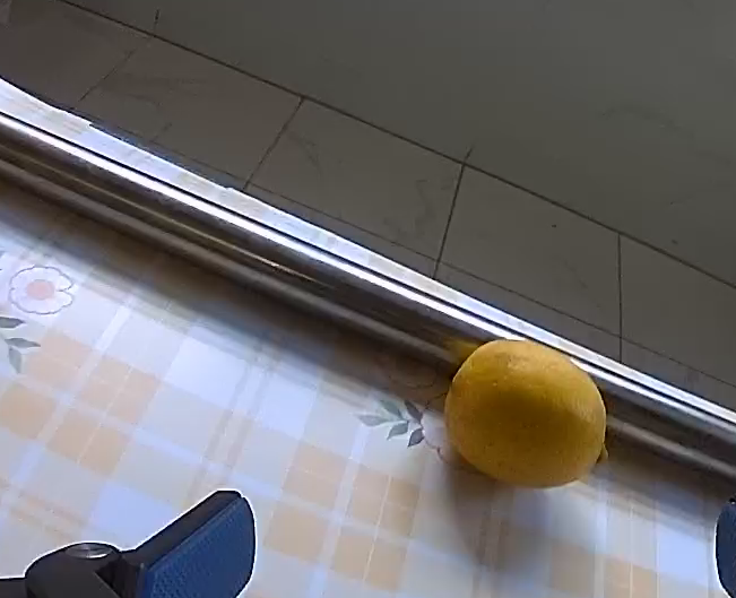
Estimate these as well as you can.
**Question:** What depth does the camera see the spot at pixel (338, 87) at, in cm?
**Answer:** 139.6

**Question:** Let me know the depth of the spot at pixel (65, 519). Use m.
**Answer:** 0.259

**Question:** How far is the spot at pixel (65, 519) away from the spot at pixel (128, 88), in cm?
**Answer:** 113.3

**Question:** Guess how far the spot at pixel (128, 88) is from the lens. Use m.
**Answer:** 1.280

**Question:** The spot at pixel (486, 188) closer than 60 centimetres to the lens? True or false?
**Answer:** false

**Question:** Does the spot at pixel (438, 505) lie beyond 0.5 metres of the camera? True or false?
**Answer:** false

